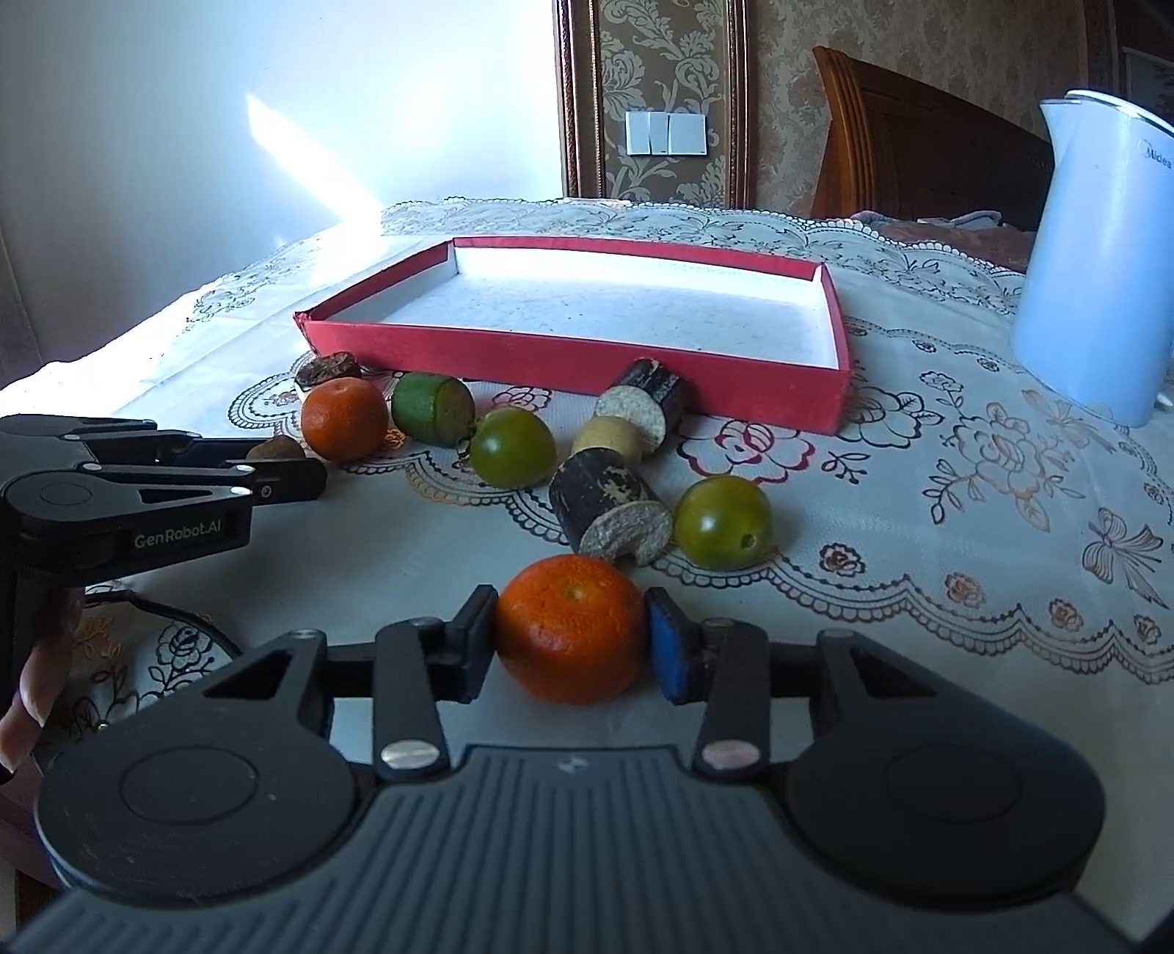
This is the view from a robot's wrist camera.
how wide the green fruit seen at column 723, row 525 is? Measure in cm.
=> 3.3 cm
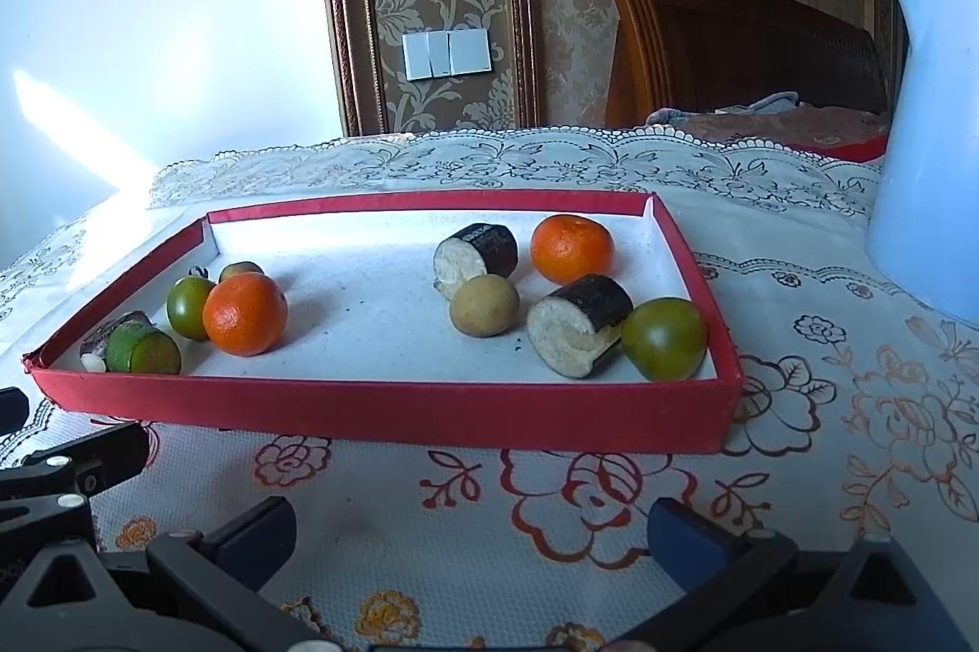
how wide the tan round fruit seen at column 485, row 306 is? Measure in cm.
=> 3.1 cm
